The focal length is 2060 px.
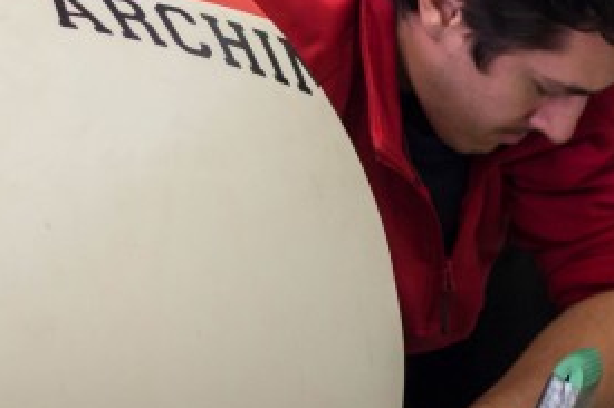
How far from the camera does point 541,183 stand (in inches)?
66.0

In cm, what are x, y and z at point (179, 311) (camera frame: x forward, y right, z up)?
(126, -8, -7)

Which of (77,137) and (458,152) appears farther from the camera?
(458,152)

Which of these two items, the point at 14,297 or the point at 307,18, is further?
the point at 307,18

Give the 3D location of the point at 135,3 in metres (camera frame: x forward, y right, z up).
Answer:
(1.36, -0.11, 0.13)

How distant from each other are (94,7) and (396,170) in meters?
0.28

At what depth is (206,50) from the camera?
1.36 m

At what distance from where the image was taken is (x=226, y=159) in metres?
1.31

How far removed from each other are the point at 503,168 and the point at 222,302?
474 mm

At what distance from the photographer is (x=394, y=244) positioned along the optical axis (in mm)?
1560

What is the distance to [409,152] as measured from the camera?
63.7 inches

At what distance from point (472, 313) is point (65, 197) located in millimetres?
541

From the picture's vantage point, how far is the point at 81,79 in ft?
4.26

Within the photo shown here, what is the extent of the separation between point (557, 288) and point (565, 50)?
0.30 meters

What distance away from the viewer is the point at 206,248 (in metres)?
1.28

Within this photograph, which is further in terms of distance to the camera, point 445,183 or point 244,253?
point 445,183

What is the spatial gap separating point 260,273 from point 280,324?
35 millimetres

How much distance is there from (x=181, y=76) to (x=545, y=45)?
0.96ft

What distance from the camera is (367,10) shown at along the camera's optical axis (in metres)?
1.53

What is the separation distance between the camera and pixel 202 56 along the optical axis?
135cm

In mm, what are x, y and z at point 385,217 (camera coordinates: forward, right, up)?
(1549, 59, -10)
